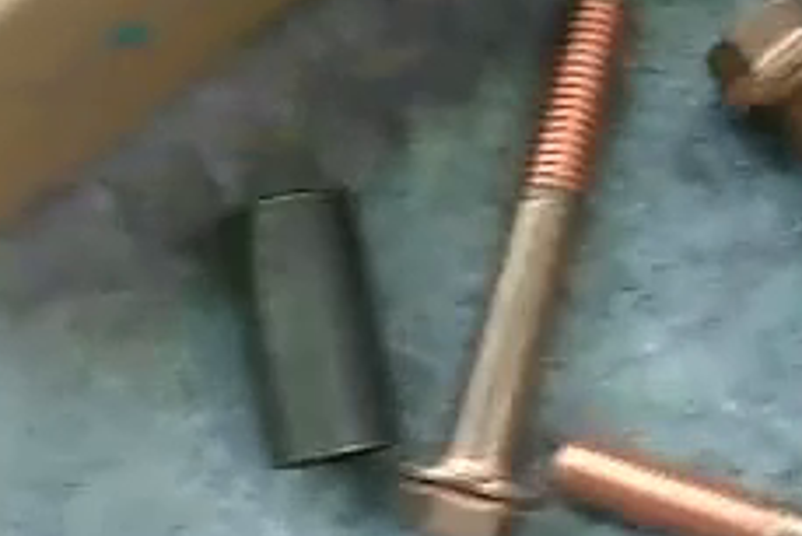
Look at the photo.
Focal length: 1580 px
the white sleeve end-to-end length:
not in the image
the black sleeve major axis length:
3.5 centimetres
